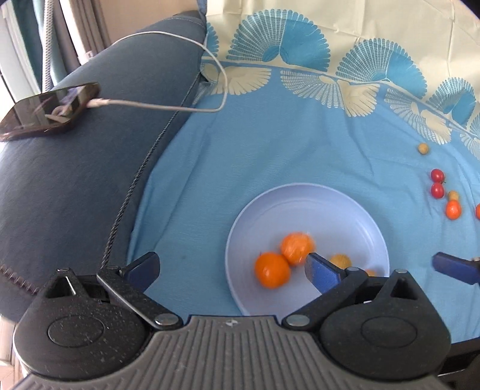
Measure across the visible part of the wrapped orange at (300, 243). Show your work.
Actual size ≈ 3.6 cm
Endpoints: (284, 257), (311, 236)
Apparent size = √((311 − 284)² + (257 − 236)²) = 34 px
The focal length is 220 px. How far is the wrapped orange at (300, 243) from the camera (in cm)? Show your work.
Distance from the camera = focal length × actual size ÷ apparent size = 220 × 3.6 ÷ 34 = 23.3 cm
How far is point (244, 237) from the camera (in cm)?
24.9
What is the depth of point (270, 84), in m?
0.47
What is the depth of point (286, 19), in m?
0.40
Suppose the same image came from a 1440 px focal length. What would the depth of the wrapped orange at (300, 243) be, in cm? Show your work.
Distance from the camera = focal length × actual size ÷ apparent size = 1440 × 3.6 ÷ 34 = 152.5 cm
